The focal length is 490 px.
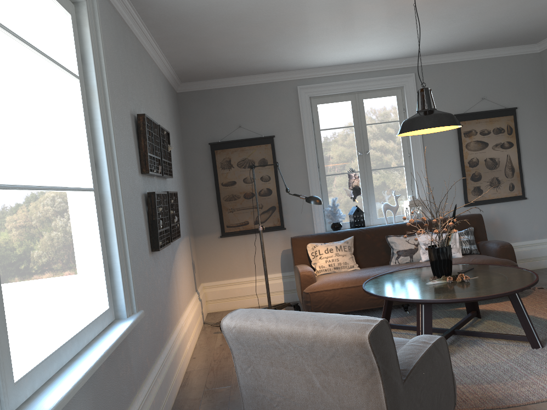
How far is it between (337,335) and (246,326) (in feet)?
1.57

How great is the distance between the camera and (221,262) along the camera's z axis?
19.2ft

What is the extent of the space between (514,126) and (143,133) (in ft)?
15.3

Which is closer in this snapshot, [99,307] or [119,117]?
[99,307]

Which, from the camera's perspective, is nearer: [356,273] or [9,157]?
[356,273]

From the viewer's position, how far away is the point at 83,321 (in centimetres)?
260

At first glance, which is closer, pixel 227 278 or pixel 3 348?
pixel 3 348

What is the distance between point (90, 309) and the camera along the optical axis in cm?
253

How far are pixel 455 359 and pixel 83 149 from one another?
279cm

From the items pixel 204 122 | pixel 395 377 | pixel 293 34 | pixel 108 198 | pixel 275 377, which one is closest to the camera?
pixel 395 377

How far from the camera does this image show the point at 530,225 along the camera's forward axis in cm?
601

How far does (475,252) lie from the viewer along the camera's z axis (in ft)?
16.9

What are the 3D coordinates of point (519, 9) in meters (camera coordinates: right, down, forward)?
(2.27, -1.81, 4.48)

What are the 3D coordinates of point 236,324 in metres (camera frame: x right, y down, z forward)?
(-0.17, 0.55, 2.22)

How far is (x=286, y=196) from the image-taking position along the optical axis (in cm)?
586

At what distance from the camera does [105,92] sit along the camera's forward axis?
8.56 ft

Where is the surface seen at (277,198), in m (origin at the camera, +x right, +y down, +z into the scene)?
(0.05, -0.08, 5.82)

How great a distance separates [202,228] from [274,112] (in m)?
1.64

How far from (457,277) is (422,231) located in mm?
437

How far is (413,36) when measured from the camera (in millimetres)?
4953

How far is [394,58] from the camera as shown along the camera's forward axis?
578 centimetres

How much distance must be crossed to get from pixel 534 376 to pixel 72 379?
2.67m

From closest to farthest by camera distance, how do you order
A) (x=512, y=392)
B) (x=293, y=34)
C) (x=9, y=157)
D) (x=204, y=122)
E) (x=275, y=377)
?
(x=275, y=377) → (x=512, y=392) → (x=293, y=34) → (x=204, y=122) → (x=9, y=157)
